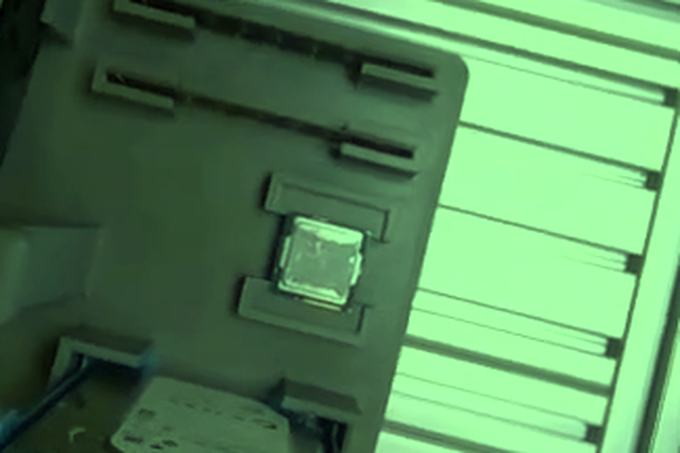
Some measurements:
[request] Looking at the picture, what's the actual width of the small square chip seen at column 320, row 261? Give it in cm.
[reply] Roughly 3.5cm.
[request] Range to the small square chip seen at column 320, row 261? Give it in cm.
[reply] Roughly 35.6cm.
